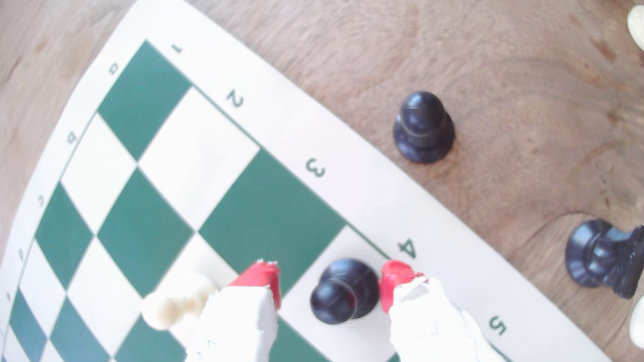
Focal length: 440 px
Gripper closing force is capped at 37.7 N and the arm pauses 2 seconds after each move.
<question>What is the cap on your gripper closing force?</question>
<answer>My gripper closing force is capped at 37.7 N.</answer>
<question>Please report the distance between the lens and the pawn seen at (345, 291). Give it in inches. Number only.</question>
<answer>4.2</answer>
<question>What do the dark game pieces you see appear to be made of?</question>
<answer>Smooth, hard plastic</answer>
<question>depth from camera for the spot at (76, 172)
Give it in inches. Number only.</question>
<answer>6.2</answer>
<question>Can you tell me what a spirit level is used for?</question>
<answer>A spirit level is used to check whether a surface is perfectly horizontal or vertical.</answer>
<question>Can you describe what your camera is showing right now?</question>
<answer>My red-tipped gripper fingers are around a black chess piece on a green and white chessboard, with more pieces on the wooden surface beside it.</answer>
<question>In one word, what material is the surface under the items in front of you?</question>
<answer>Wood</answer>
